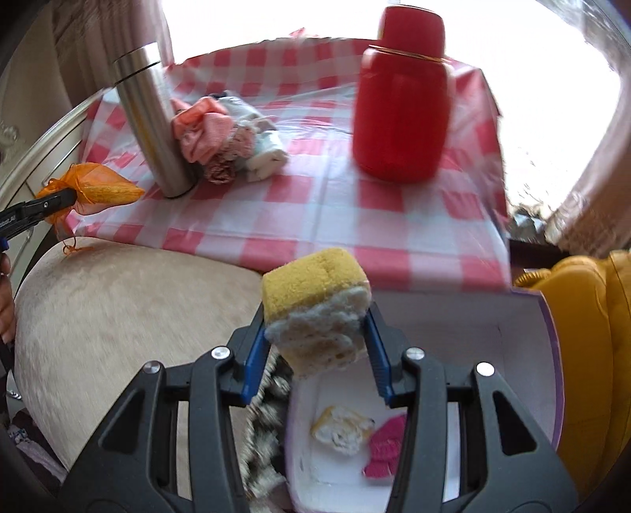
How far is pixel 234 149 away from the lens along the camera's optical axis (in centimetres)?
26.7

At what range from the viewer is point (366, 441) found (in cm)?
21.3

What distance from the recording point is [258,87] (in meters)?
0.574

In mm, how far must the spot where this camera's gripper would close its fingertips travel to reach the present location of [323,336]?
27

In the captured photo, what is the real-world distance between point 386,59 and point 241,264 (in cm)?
27.1

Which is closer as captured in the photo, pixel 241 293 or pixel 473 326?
pixel 241 293

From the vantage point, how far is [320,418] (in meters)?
0.237

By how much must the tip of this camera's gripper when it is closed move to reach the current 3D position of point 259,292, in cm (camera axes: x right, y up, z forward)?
(-5.5, -0.5, 8.4)

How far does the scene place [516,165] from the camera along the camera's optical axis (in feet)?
2.226

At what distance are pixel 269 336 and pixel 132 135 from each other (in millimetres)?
666

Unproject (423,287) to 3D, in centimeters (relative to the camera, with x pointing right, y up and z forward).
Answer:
(10.2, -4.0, 21.8)

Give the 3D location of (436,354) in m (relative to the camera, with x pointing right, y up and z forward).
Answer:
(0.168, -0.154, 0.293)

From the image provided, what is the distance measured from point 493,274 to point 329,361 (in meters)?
0.209

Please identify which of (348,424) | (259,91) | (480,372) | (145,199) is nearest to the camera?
(480,372)

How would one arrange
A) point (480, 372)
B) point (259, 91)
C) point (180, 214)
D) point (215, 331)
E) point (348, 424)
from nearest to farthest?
1. point (480, 372)
2. point (215, 331)
3. point (348, 424)
4. point (180, 214)
5. point (259, 91)

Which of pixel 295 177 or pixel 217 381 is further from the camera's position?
pixel 295 177

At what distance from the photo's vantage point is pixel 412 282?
0.218 meters

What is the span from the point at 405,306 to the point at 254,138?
0.848 ft

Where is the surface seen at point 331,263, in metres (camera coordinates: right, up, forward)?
(0.006, -0.008, 0.112)

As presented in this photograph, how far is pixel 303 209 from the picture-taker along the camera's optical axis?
0.905 ft

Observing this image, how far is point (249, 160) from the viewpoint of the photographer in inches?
11.82

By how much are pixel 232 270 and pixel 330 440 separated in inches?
8.79

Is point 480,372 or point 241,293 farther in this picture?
point 241,293

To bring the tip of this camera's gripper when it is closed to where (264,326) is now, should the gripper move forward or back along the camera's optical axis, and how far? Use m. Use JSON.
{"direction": "back", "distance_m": 0.031}

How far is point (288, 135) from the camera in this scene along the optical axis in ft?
1.307

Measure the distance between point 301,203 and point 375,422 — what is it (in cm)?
28.6

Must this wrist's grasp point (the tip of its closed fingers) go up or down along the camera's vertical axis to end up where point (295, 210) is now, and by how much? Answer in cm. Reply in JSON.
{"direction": "up", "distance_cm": 7.7}
